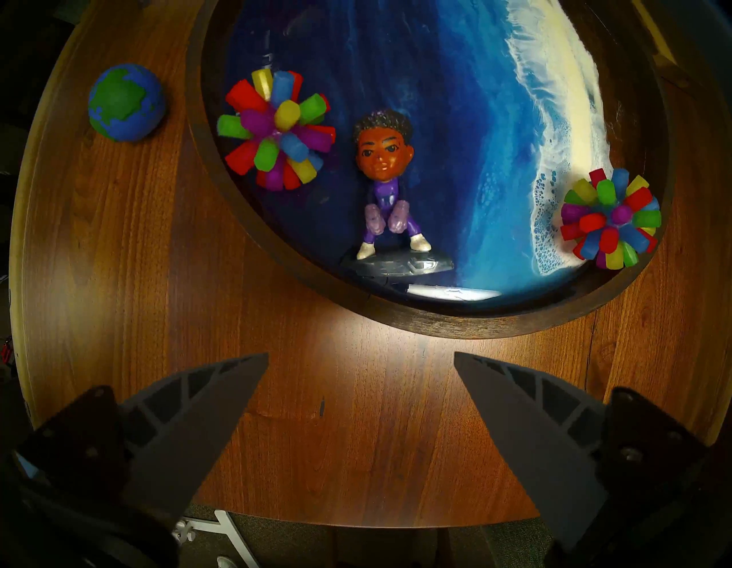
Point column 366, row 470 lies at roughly 24 cm from the camera.
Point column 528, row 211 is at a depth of 21 cm.
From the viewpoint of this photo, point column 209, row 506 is 24 cm away.
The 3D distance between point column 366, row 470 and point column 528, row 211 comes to 26 cm.
